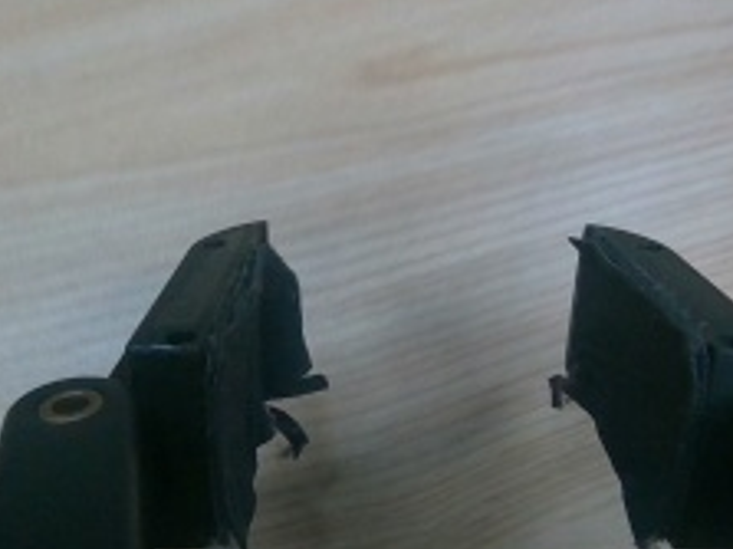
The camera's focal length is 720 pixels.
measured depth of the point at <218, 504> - 3.1 inches.
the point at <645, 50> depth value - 6.0 inches.
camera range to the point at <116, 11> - 6.0 inches.
